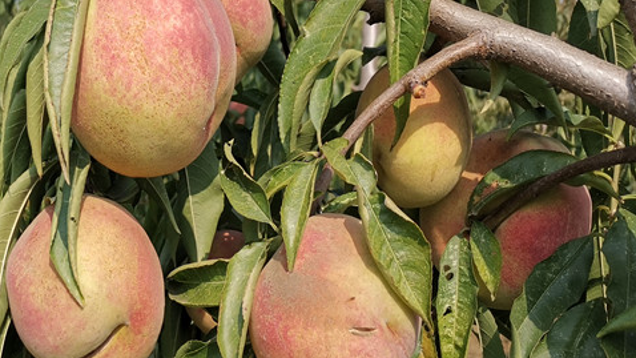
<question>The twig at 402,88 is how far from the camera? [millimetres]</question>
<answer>539</answer>
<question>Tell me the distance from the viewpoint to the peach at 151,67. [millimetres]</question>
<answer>536</answer>
